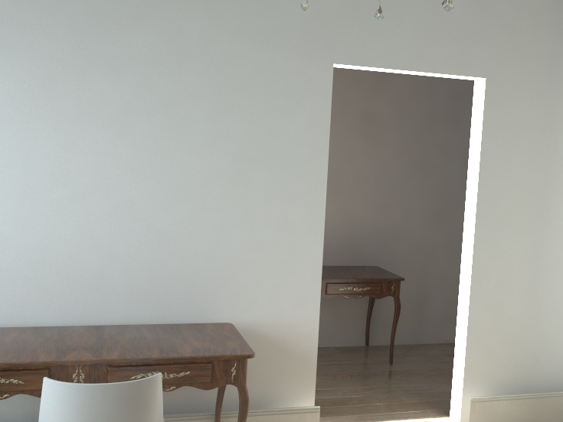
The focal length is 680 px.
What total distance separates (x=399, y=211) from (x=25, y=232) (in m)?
3.12

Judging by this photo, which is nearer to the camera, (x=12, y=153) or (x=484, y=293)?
(x=12, y=153)

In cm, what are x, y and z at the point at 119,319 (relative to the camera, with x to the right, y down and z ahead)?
(-79, 53, 336)

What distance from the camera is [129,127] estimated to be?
10.8 feet

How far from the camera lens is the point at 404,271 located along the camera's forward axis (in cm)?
554

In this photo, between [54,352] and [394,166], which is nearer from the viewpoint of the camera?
[54,352]

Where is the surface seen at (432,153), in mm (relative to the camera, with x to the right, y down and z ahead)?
(1229, -471, 5501)

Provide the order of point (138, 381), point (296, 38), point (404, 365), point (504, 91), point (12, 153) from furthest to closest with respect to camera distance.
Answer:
point (404, 365), point (504, 91), point (296, 38), point (12, 153), point (138, 381)

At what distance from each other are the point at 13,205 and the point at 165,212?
0.70m

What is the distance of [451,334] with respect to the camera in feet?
18.7

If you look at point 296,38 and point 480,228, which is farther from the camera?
point 480,228

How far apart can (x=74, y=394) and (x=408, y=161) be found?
12.2 ft

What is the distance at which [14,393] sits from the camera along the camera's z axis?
267cm

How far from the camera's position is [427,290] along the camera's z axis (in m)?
5.61

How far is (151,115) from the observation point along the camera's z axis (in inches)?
130

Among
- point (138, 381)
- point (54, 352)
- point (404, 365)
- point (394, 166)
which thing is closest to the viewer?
point (138, 381)

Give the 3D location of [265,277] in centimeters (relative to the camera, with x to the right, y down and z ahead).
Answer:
(-8, 35, 354)

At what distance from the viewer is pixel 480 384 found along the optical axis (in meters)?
3.94

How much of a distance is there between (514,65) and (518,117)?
0.96 ft

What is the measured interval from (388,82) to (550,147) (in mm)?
1729

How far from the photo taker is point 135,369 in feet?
9.11

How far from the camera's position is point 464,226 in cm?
394

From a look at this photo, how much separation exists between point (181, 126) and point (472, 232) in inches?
68.8
